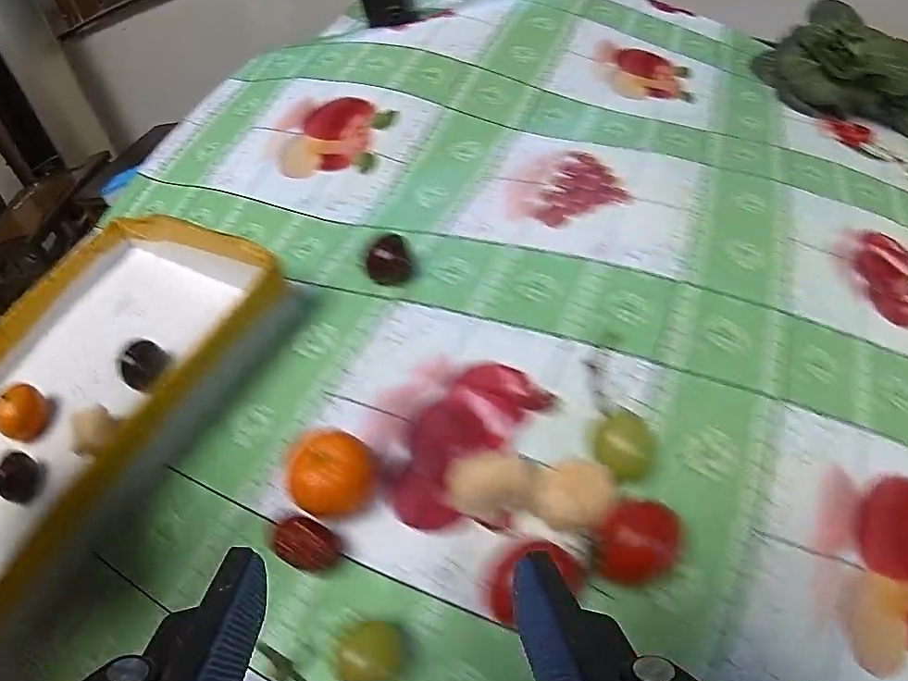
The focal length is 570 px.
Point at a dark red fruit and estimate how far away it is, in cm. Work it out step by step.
Location: (306, 541)
Endpoints: (274, 525), (337, 564)
Span in pixels = √((337 − 274)² + (564 − 525)²) = 74 px
True span ≈ 2.9 cm
Distance from the camera = focal length × true span / span in pixels = 570 × 2.9 / 74 = 22.3 cm
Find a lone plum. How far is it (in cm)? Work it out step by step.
Location: (391, 259)
Endpoints: (376, 236), (401, 287)
Span in pixels = √((401 − 376)² + (287 − 236)²) = 57 px
True span ≈ 3.1 cm
Distance from the camera = focal length × true span / span in pixels = 570 × 3.1 / 57 = 31.0 cm
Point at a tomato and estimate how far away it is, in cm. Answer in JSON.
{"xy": [640, 541], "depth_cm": 17.2}
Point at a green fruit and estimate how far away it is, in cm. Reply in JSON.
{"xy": [368, 652], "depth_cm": 18.0}
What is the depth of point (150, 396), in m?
0.241
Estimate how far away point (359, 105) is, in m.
0.400
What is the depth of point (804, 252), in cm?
25.8
